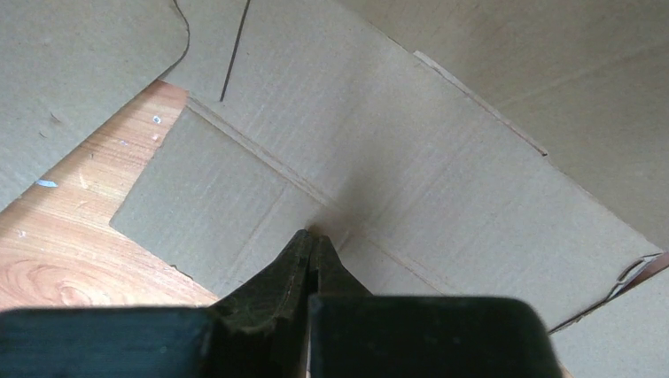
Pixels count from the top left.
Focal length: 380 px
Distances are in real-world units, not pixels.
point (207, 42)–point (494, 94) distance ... 10.9 cm
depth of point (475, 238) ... 15.2 cm
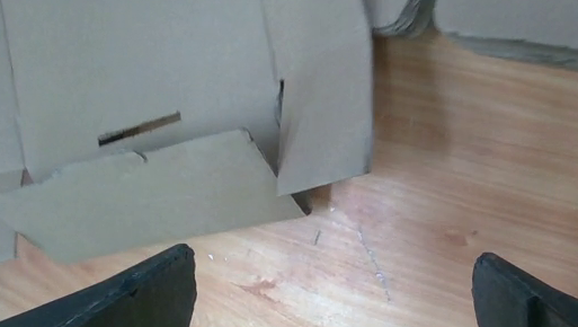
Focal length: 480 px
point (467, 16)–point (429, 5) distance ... 3.8 cm
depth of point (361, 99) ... 19.1 cm
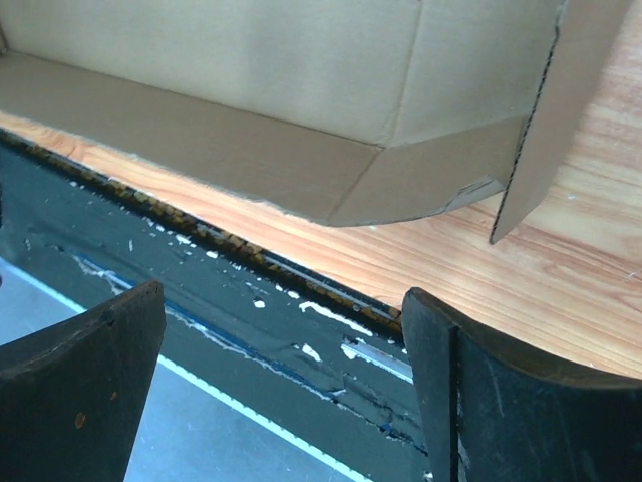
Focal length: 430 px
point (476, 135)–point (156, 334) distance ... 14.0 cm
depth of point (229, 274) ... 26.9 cm
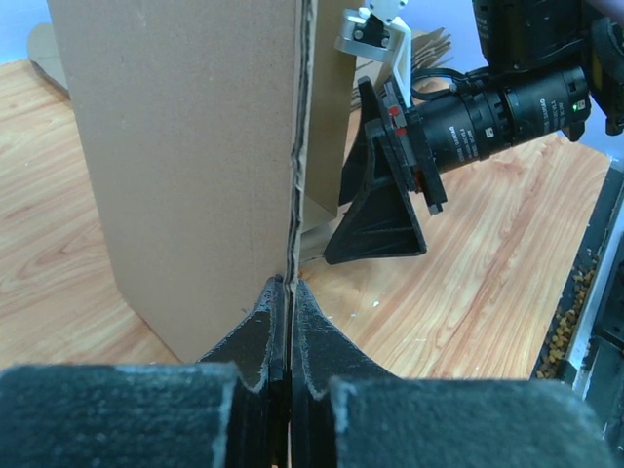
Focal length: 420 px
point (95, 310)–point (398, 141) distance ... 26.2 cm
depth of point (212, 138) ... 13.2 cm
